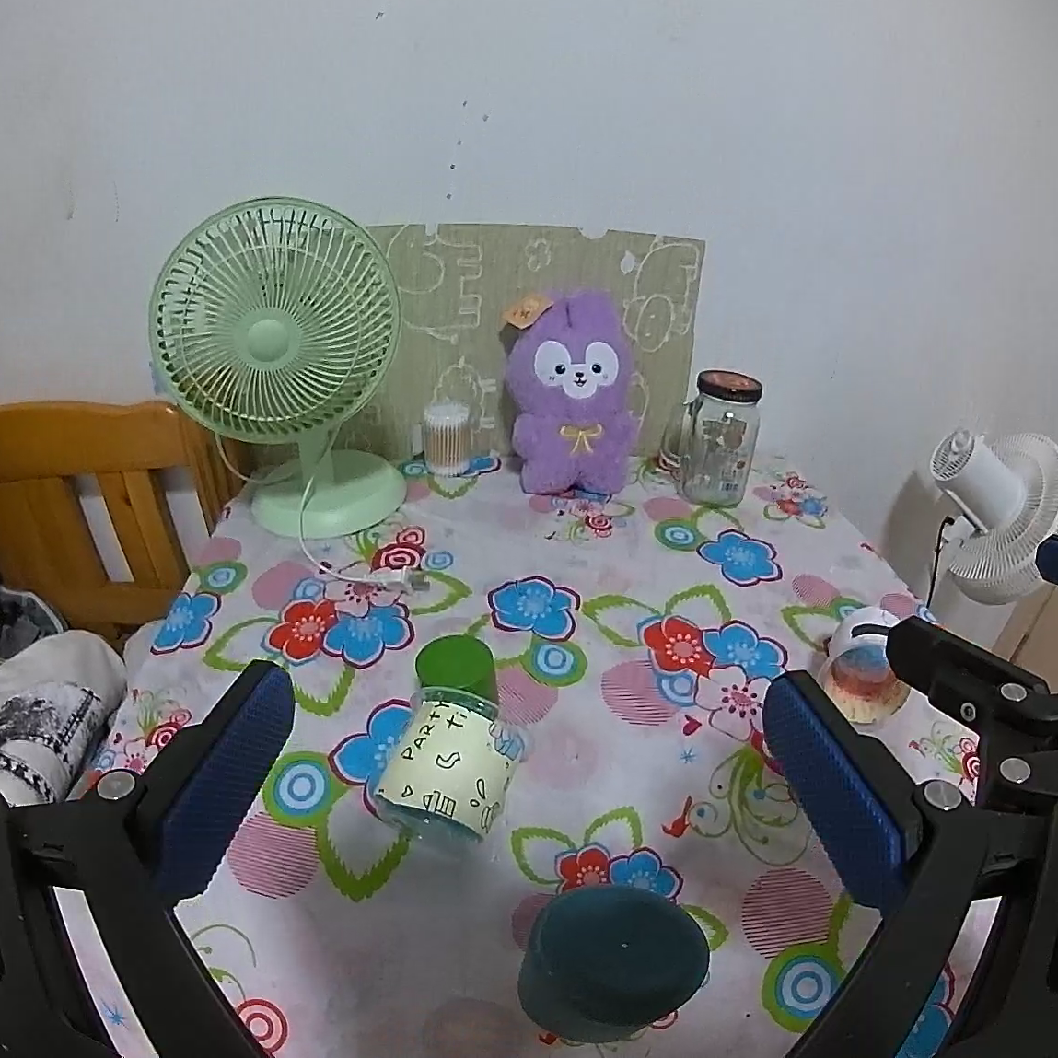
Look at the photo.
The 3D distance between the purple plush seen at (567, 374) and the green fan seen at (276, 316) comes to 0.306 m.
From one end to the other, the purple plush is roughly 0.215 m.
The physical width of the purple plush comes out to 0.122 m.
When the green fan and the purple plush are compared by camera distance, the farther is the purple plush.
